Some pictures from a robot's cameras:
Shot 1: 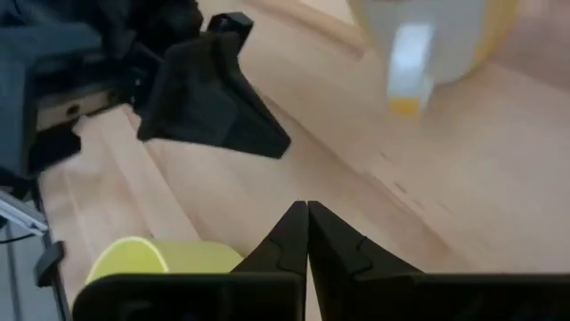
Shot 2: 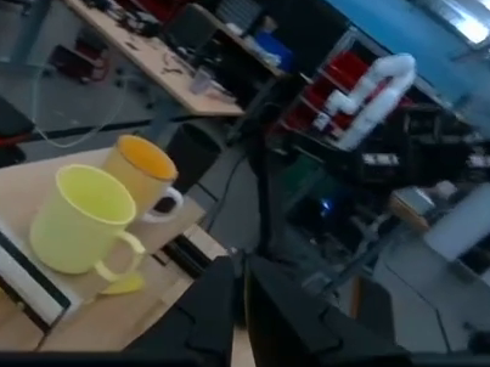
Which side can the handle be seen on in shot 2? left
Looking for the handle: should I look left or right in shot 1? right
